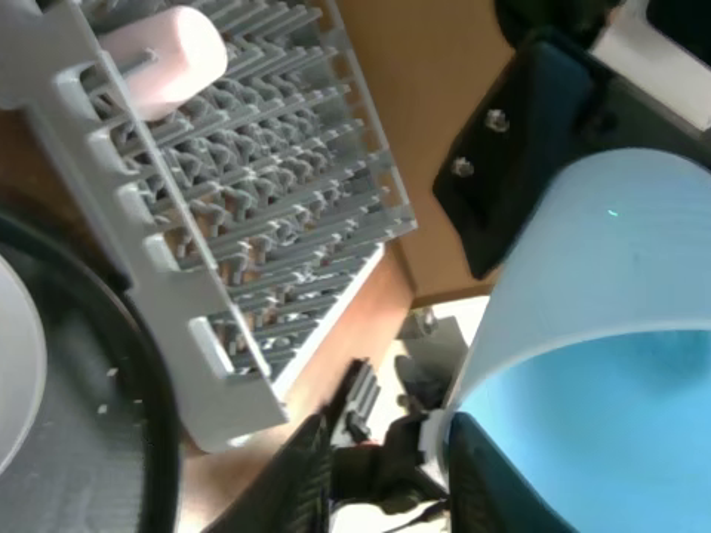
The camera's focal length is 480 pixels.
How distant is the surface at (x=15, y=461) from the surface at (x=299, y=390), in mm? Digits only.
310
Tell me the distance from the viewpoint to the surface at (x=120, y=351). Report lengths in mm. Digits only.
390
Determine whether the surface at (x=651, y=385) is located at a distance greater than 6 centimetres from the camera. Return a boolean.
true
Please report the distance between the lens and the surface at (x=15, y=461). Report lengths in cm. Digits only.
31
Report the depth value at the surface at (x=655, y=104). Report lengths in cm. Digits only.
15
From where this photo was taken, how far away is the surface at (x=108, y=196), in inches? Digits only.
14
